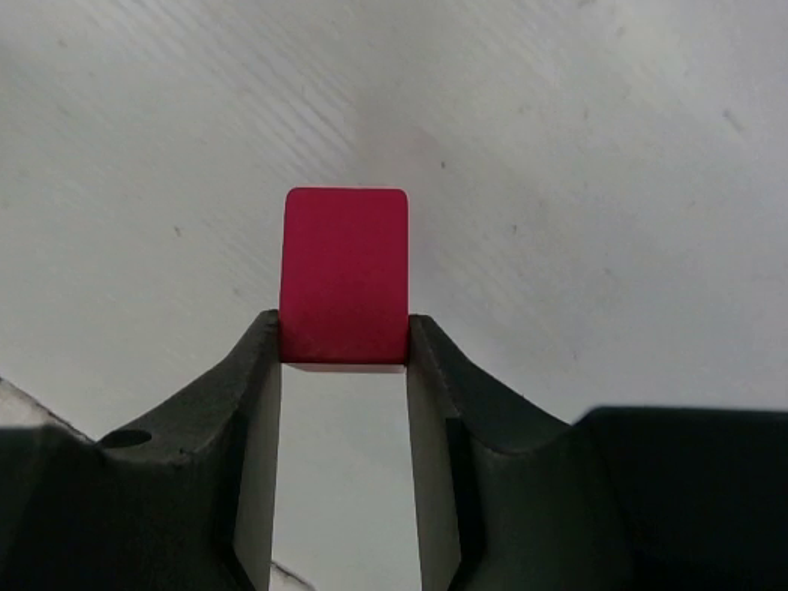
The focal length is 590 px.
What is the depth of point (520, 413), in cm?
8.2
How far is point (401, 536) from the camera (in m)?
0.266
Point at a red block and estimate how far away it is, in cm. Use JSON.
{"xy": [345, 234], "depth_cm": 13.7}
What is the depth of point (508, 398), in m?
0.090
